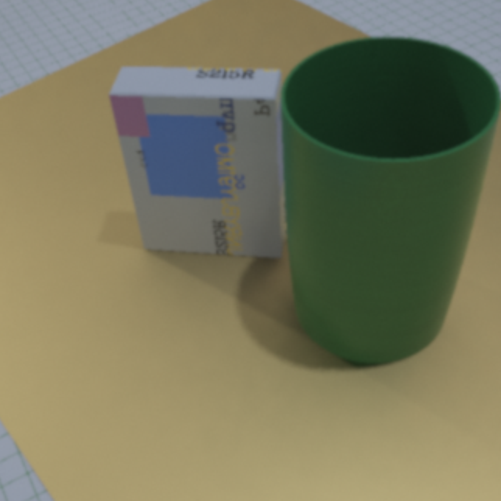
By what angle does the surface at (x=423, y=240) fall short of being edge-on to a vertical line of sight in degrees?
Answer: 1°
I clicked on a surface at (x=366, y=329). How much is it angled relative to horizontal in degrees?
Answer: 87°
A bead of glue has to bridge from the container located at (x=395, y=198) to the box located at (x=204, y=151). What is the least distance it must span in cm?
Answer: 1.1 centimeters
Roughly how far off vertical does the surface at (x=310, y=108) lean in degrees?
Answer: 0°
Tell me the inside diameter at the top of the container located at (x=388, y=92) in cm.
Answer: 7.0 centimeters
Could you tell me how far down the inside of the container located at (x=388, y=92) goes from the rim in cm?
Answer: 10.4 centimeters
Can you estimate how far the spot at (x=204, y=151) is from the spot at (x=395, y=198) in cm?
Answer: 10.2 centimeters
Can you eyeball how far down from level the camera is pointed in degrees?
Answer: 46°
